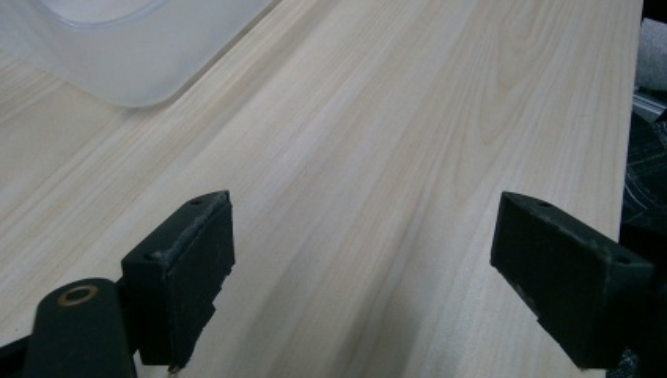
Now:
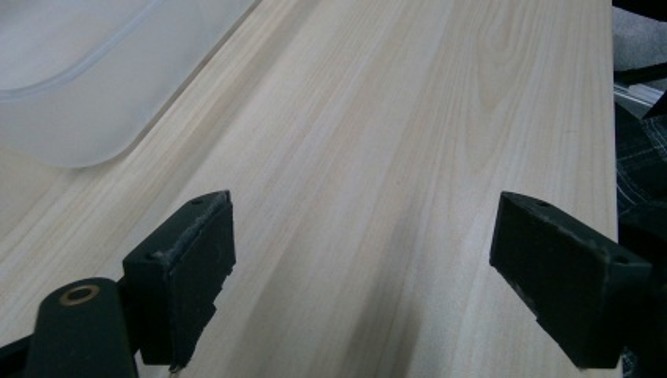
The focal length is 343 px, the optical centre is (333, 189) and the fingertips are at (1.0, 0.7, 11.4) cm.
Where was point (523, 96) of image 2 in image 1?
[540, 81]
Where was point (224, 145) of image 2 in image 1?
[255, 102]
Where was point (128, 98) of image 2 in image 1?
[179, 48]
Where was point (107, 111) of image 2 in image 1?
[161, 56]
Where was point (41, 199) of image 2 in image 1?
[99, 131]
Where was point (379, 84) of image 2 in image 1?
[401, 61]
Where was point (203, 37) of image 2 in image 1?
[246, 7]
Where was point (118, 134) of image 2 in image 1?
[167, 80]
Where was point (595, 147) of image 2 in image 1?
[606, 132]
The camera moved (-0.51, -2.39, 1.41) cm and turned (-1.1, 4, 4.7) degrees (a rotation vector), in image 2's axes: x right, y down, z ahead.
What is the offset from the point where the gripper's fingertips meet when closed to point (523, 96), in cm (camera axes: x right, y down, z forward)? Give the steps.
Match in image 1: (540, 81)
Lens distortion: small
Corrected for the turn = (540, 81) rotated by (1.1, -4, -4.7) degrees = (500, 63)
Disparity in y = 63 - 96 = -33 px
Pixels from centre = 63 - 189 = -126 px
Depth = (focal length * move down - pixels from centre * move ahead) / disparity = (343 * (-2.39) - (-126) * 1.41) / (-33) = (-819.77 - (-177.66)) / (-33) = -642.11 / (-33) = 19.5 cm
Right of the camera = (x - centre x) * depth / focal length = (523 - 333) * 19.5 / 343 = 10.8 cm
Down from the camera = (y - centre y) * depth / focal length = (96 - 189) * 19.5 / 343 = -5.3 cm
From the fingertips = (right, down, depth) - fingertips = (10.8, -5.3, 19.5) - (1.0, 0.7, 11.4) = (9.8, -6.0, 8.1) cm
Is that point where the fingertips would close? no
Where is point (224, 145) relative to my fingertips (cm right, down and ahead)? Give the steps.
Match in image 1: (255, 102)
Lens distortion: small
Corrected for the turn = (255, 102) rotated by (1.1, -4, -4.7) degrees = (222, 101)
Disparity in y = 101 - 145 = -44 px
Pixels from centre = 101 - 189 = -88 px
Depth = (focal length * move down - pixels from centre * move ahead) / disparity = (343 * (-2.39) - (-88) * 1.41) / (-44) = (-819.77 - (-124.08)) / (-44) = -695.69 / (-44) = 15.8 cm
Right of the camera = (x - centre x) * depth / focal length = (224 - 333) * 15.8 / 343 = -5.0 cm
Down from the camera = (y - centre y) * depth / focal length = (145 - 189) * 15.8 / 343 = -2.0 cm
From the fingertips = (right, down, depth) - fingertips = (-5.0, -2.0, 15.8) - (1.0, 0.7, 11.4) = (-6.0, -2.7, 4.4) cm
Is that point where the fingertips would close? no
